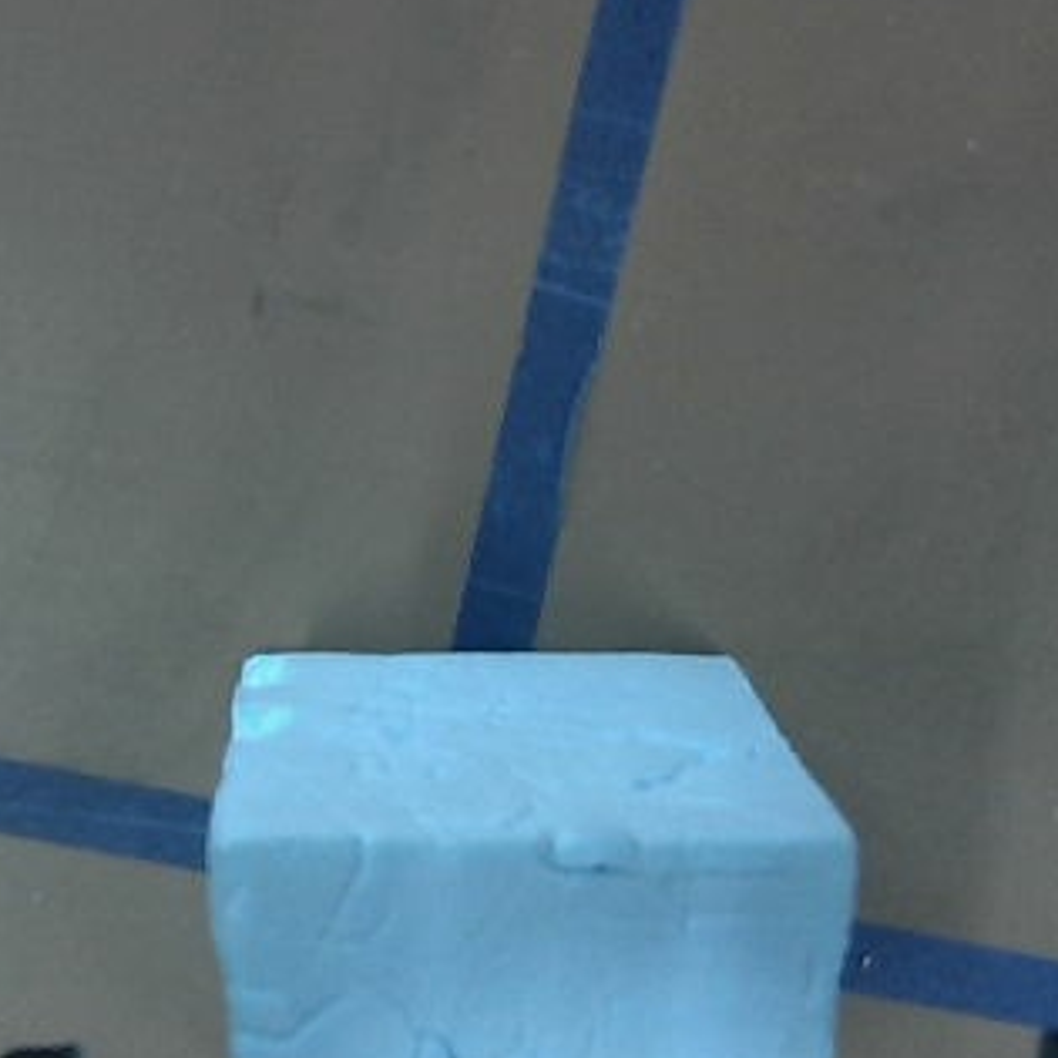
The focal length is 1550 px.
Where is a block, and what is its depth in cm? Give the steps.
Location: (539, 895)
Opposite edges: (226, 985), (838, 985)
Size in pixels = 838 - 226 = 612 px
Physical size ≈ 5.6 cm
Distance = focal length × physical size / size in pixels = 1550 × 5.6 / 612 = 14.2 cm
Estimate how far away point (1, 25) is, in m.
0.177
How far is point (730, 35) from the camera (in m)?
0.180
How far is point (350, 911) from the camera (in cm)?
14.0
